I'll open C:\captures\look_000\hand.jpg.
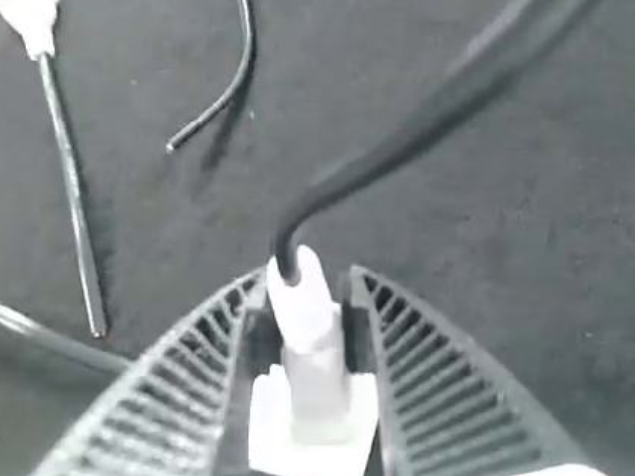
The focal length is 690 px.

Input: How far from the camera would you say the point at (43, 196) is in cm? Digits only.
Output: 24.2
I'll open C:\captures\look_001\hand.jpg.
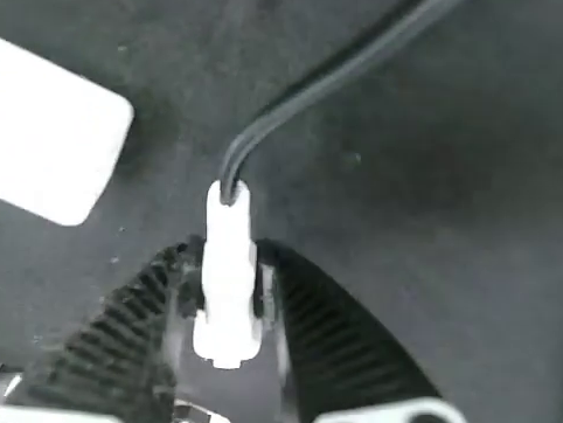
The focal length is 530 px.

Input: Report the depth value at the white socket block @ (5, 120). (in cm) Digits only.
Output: 12.3
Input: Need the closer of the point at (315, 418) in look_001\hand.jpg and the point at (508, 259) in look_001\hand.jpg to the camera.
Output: point at (315, 418) in look_001\hand.jpg
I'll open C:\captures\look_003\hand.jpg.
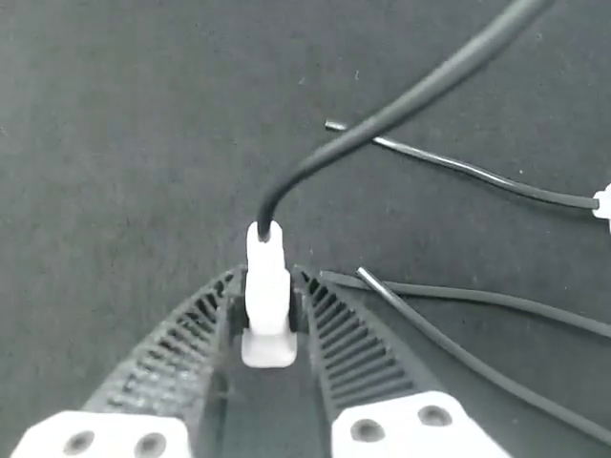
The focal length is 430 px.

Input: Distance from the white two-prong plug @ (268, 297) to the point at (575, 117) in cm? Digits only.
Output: 18.6
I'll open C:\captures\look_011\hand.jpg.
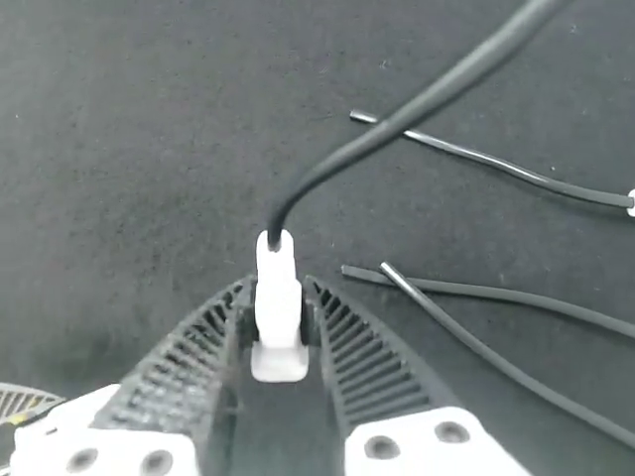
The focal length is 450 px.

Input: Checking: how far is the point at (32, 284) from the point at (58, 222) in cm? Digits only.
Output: 3.4
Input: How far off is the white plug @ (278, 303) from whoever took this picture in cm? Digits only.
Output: 12.1
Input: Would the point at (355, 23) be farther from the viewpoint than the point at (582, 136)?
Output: yes
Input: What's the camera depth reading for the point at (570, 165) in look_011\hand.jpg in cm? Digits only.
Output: 20.4
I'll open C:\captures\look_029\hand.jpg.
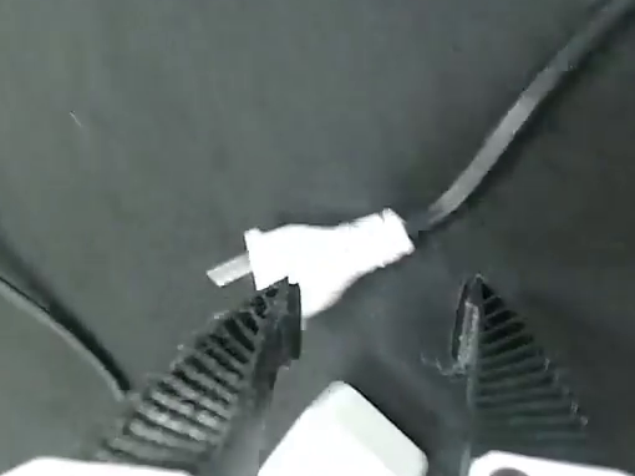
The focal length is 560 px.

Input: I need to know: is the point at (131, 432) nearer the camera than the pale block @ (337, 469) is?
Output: yes
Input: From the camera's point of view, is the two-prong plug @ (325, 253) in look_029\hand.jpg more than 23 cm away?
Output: no
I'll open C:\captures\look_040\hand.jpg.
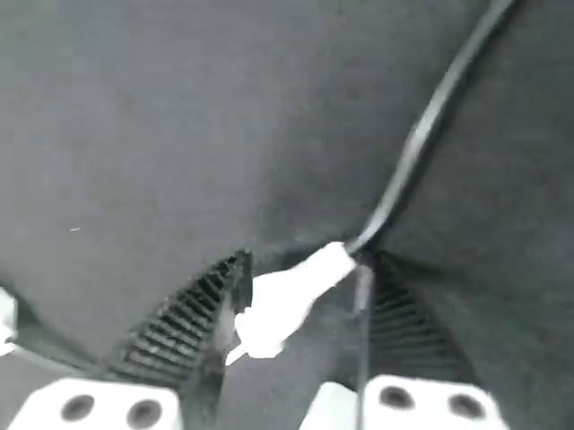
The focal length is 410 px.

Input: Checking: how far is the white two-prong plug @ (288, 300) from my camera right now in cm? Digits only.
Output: 11.5
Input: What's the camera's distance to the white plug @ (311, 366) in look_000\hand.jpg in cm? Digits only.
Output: 12.6
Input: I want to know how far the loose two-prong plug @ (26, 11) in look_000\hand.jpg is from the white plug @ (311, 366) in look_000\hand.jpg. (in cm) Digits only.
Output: 22.8
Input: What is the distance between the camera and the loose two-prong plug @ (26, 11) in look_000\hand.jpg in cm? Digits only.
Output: 28.4
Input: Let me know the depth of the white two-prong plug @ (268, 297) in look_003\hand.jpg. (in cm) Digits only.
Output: 12.0
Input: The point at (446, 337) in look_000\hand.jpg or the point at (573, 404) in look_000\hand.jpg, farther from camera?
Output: point at (573, 404) in look_000\hand.jpg
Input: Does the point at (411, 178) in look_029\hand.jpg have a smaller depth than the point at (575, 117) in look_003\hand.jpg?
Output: yes
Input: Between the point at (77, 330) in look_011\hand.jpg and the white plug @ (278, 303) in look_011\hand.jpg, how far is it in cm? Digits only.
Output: 13.6
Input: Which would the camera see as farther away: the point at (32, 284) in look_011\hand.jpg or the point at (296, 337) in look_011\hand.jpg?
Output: point at (32, 284) in look_011\hand.jpg
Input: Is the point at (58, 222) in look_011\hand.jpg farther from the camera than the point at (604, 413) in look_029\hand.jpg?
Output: yes
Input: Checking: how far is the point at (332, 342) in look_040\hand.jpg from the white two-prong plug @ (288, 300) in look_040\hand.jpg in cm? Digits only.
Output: 2.4
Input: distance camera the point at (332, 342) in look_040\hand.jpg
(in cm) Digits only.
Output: 12.7
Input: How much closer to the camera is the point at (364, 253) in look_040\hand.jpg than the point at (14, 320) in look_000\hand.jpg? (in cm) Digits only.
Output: 10.3
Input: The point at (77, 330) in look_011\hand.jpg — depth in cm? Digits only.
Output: 21.0
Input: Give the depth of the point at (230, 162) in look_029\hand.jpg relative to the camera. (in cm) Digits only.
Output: 16.1
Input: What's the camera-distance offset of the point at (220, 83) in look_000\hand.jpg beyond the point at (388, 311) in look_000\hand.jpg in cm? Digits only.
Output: 13.5
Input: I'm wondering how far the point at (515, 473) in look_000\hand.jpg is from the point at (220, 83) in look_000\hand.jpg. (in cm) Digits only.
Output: 19.8
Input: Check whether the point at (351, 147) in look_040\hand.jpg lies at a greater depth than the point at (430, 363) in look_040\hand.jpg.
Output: yes
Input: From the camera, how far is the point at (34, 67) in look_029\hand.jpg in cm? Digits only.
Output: 18.4
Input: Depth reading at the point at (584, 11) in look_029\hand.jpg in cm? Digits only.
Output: 12.1
